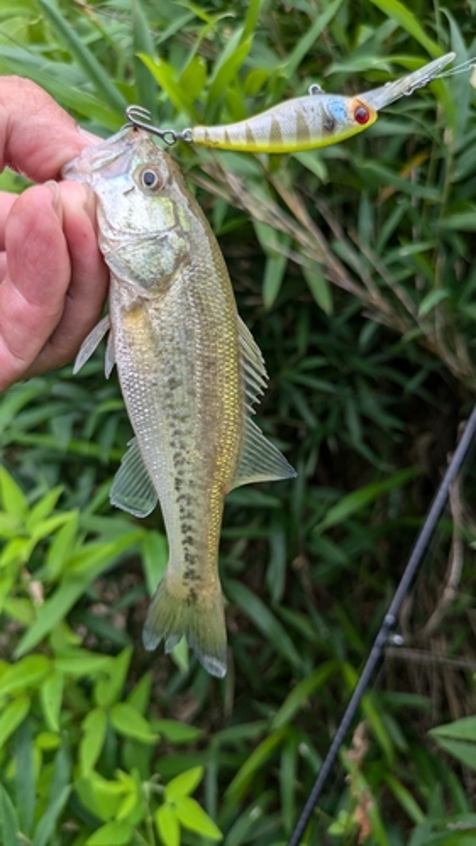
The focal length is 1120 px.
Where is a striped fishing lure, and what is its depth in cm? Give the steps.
Position in the image: (305, 117)
Opposite edges: (132, 124), (471, 66)
Span in the image = sqrt((471 - 132)^2 + (124 - 66)^2) = 344 px
Actual span ≈ 11.0 cm
Depth = focal length * actual span / span in the image = 1120 * 11.0 / 344 = 35.8 cm
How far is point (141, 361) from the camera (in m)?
0.424
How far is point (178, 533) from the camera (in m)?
0.438
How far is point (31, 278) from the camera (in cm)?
41.2
